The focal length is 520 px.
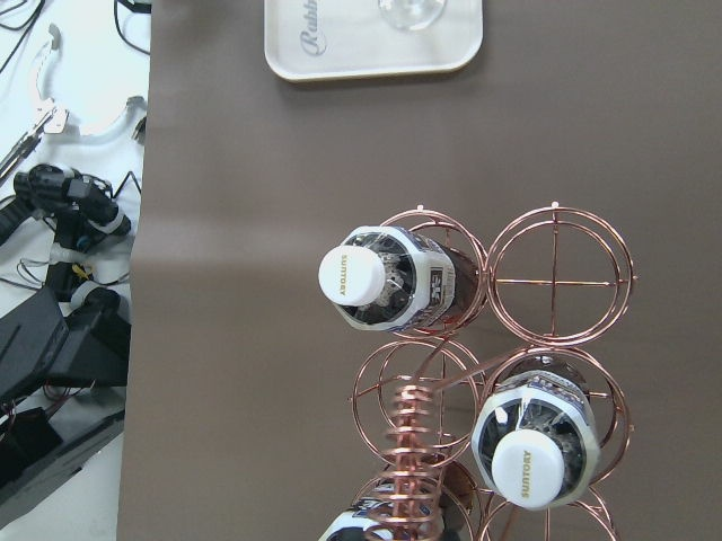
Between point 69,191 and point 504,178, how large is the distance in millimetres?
564

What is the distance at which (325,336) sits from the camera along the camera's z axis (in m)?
0.527

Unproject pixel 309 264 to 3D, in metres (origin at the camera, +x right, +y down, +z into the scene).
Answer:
(-0.052, -0.009, 0.527)

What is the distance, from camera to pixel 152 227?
0.550 m

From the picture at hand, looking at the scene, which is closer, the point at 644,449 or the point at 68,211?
the point at 644,449

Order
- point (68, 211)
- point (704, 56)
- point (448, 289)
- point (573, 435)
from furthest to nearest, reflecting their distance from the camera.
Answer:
point (68, 211)
point (704, 56)
point (448, 289)
point (573, 435)

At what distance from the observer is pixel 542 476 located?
0.818ft

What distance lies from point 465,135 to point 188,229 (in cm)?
29.4

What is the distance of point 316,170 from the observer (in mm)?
524

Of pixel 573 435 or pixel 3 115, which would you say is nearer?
pixel 573 435

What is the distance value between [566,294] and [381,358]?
18.6cm

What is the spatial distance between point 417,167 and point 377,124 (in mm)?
58

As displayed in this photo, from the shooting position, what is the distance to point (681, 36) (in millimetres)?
472

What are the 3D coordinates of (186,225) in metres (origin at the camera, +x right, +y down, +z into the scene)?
(-0.181, -0.049, 0.545)

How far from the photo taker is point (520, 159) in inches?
19.53

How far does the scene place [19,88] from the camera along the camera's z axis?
0.722m

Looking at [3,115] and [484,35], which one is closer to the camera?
[484,35]

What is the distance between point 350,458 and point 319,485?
0.043 metres

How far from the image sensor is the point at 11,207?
0.728 m

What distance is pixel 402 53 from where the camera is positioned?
50.9 cm

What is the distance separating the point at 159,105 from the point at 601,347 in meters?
0.500

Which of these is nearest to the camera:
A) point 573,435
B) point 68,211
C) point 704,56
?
point 573,435

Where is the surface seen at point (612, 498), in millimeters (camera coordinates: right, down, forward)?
(235, 211, 490)
